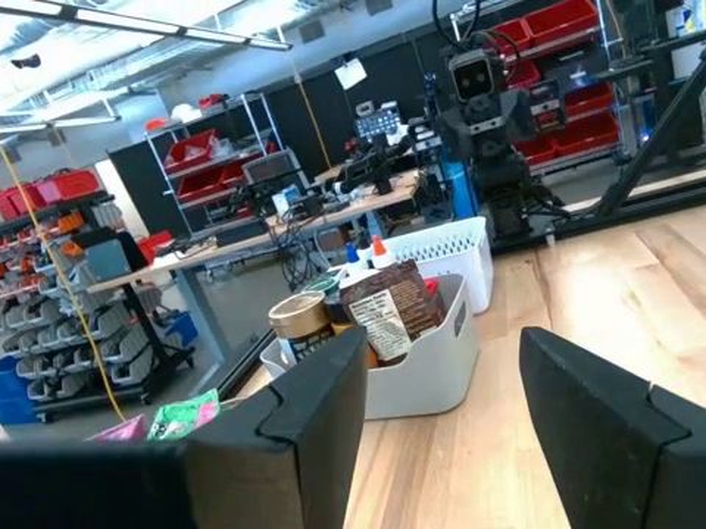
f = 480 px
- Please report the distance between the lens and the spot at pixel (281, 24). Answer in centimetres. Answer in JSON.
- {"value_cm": 469.4}
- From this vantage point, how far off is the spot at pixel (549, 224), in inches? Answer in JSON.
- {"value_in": 28.4}
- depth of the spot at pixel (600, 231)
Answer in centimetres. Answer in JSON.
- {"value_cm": 67.8}
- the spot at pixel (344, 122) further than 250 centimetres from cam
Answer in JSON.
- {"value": true}
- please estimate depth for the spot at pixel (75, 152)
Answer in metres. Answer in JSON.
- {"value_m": 5.065}
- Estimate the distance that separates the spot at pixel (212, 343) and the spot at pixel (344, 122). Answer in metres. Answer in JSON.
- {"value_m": 2.770}
